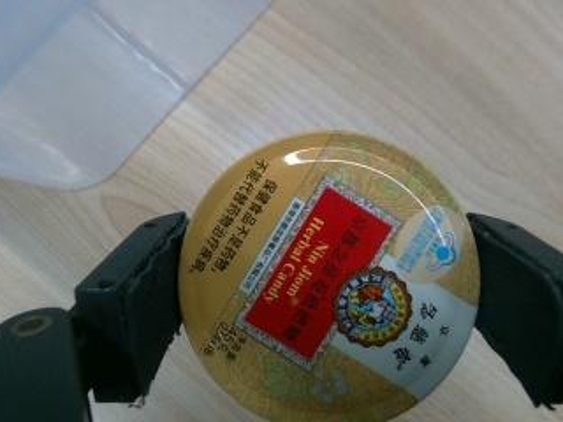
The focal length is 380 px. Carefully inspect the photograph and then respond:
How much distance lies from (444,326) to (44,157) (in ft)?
0.586

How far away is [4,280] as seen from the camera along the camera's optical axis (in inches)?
6.68

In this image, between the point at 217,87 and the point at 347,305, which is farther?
the point at 217,87

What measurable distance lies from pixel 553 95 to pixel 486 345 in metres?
0.127

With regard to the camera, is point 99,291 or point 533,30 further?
point 533,30

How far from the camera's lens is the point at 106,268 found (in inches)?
2.79

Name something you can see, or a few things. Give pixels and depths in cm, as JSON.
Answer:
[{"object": "round candy tin", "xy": [329, 278], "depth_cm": 8.0}]

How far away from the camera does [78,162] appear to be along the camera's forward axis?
0.578 feet

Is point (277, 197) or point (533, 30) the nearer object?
point (277, 197)

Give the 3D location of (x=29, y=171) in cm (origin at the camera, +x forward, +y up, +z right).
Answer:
(17.5, 1.8, -11.4)

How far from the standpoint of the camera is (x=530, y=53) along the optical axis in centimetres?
18.8

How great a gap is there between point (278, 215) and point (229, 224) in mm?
11

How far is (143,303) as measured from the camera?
0.070 metres

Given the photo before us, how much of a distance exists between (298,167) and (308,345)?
38mm

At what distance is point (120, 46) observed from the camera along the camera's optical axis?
0.181 m

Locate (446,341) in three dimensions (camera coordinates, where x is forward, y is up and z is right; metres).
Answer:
(0.080, -0.028, 0.035)

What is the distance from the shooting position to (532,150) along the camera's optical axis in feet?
0.601

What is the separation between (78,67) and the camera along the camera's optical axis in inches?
7.08
